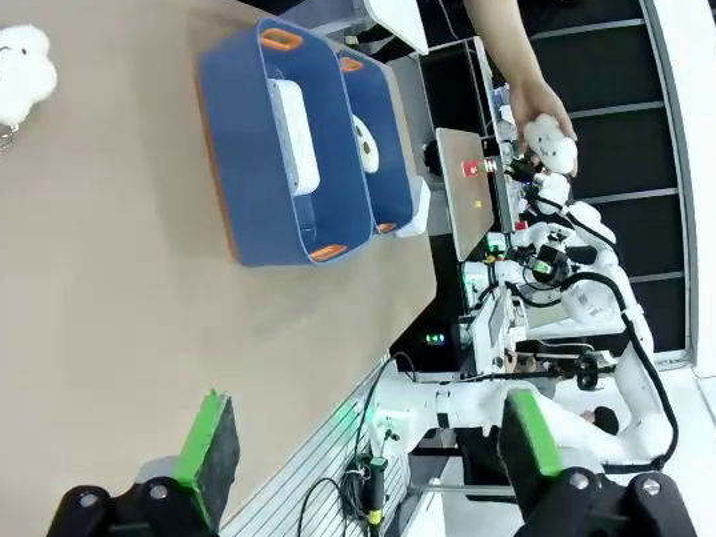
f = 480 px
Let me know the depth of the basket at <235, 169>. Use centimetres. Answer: 49.3 centimetres
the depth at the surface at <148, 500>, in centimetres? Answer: 9.0 centimetres
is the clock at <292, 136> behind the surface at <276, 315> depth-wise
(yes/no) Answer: no
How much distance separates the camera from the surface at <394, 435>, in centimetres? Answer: 111.3 centimetres
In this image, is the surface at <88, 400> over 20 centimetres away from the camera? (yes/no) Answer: yes
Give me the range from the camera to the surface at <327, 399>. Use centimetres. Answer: 67.9 centimetres
